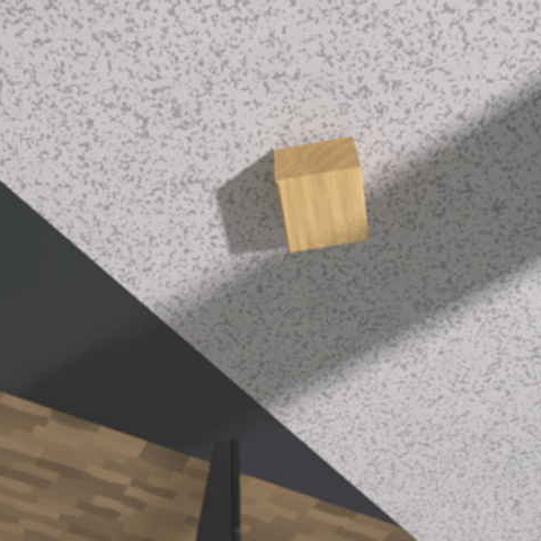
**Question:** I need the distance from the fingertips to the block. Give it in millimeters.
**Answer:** approximately 134 millimetres

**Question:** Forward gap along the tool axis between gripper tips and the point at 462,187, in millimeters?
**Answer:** approximately 162 millimetres

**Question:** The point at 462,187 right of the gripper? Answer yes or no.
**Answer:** yes

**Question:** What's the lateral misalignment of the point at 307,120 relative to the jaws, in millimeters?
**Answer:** left 4 millimetres

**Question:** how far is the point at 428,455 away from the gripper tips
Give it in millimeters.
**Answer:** approximately 255 millimetres

